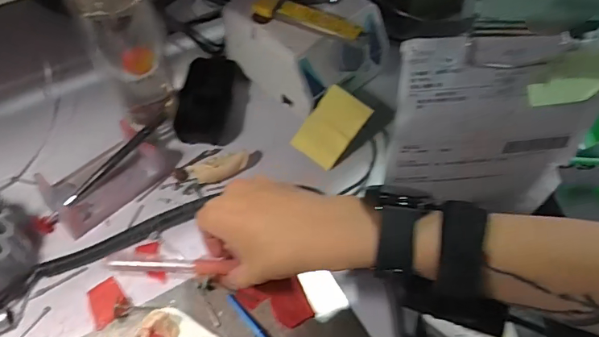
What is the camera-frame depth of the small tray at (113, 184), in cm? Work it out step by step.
Edges: (65, 229), (177, 151)
Real size across the line of sight ≈ 13.1 cm
Size in the image = √((177 − 65)² + (229 − 151)²) = 136 px
Focal length ≈ 460 px
Distance from the camera = focal length × real size / size in the image = 460 × 13.1 / 136 = 44.3 cm
